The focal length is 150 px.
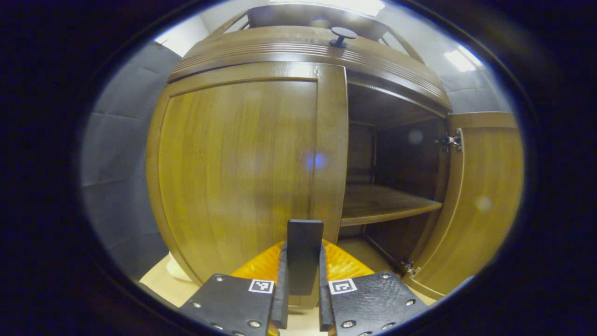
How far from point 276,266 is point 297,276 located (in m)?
0.035

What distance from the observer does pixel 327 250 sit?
106mm

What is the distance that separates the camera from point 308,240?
0.105 metres

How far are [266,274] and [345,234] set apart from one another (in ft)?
1.730

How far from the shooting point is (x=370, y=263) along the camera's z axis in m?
0.327

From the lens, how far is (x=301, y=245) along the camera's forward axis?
0.341ft

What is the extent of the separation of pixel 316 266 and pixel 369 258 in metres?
0.395

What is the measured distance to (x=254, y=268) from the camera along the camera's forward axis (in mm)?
83

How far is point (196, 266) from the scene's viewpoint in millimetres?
145

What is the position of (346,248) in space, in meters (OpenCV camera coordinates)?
(0.166, 0.305, 0.430)

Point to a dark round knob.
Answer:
[343,35]

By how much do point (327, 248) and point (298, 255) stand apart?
0.026 metres

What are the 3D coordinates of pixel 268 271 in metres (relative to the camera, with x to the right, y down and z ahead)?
(-0.020, 0.080, 0.079)

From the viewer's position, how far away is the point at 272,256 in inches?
4.04

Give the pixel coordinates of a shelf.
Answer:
(382, 205)

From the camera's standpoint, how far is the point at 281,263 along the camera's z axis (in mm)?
90
